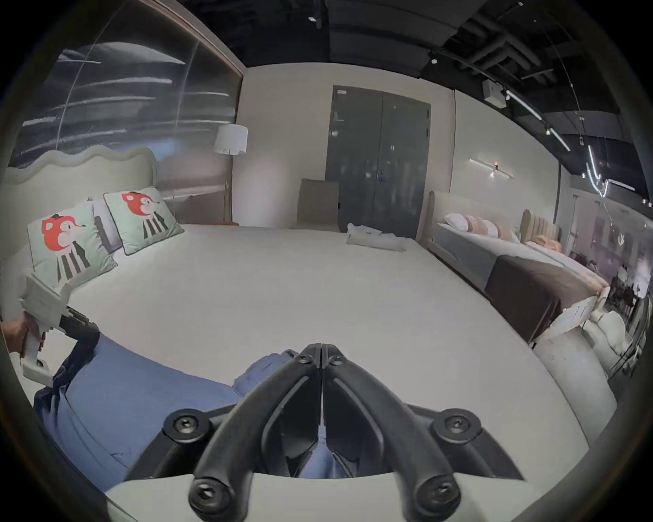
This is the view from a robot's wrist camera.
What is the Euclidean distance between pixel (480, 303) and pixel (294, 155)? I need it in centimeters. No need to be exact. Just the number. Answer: 262
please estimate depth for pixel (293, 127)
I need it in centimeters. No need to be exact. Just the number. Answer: 221
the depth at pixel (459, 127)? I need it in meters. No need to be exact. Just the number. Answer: 2.03
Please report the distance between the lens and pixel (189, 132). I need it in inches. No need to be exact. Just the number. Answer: 54
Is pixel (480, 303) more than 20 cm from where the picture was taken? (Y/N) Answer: Y
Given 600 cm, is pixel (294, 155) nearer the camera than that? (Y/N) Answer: Y
